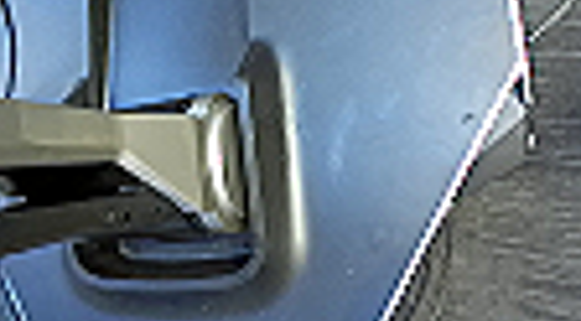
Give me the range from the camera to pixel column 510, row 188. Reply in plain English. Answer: Pixel column 510, row 188 has a depth from the camera of 65.1 cm.
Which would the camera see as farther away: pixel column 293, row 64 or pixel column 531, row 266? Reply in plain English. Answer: In this photo, of pixel column 293, row 64 and pixel column 531, row 266, the more distant one is pixel column 531, row 266.
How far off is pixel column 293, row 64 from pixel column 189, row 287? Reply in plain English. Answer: The estimated distance from pixel column 293, row 64 to pixel column 189, row 287 is 23.2 cm.
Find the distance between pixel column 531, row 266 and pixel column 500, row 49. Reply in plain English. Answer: The direct distance between pixel column 531, row 266 and pixel column 500, row 49 works out to 38.5 cm.
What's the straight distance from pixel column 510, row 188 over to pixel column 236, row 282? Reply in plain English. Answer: Pixel column 236, row 282 lies at a distance from pixel column 510, row 188 of about 42.4 cm.
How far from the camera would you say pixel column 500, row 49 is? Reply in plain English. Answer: The distance from the camera to pixel column 500, row 49 is 37.8 cm.
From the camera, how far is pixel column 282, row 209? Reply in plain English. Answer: Pixel column 282, row 209 lies at roughly 41.7 cm from the camera.
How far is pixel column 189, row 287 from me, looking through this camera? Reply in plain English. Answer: The camera's distance to pixel column 189, row 287 comes out to 42.7 cm.
